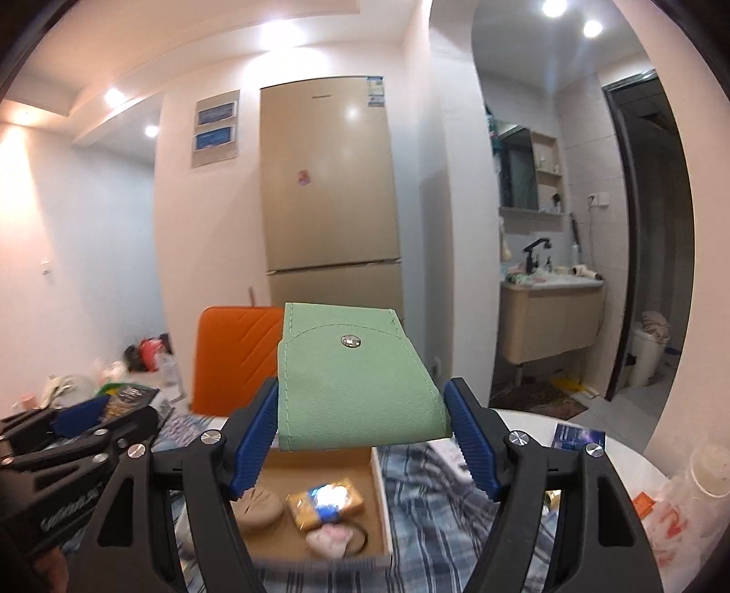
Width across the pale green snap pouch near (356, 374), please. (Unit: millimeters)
70 millimeters
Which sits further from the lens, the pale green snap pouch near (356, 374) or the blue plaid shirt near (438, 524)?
the blue plaid shirt
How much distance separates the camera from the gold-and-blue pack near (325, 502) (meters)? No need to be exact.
0.28 meters
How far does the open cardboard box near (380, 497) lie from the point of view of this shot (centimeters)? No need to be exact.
27 centimeters
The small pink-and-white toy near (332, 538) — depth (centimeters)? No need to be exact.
22 centimeters
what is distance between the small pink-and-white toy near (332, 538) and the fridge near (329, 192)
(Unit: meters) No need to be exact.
1.03 meters
